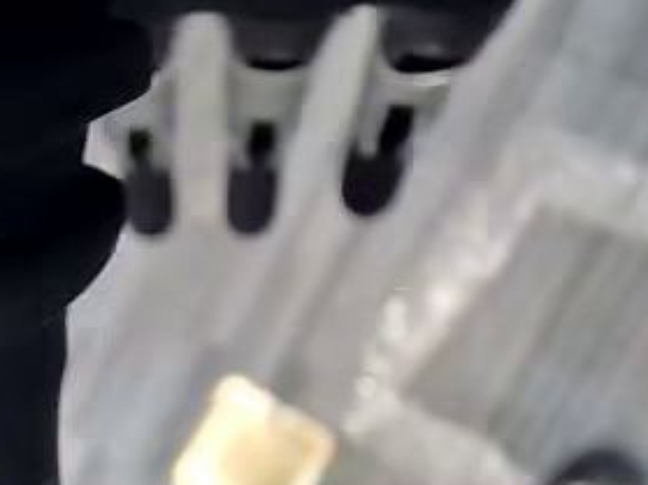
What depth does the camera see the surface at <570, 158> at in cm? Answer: 62.8 cm
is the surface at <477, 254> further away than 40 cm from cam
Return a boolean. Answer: true
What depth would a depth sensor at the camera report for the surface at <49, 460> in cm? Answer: 7.8 cm
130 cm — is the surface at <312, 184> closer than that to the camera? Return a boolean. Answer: true
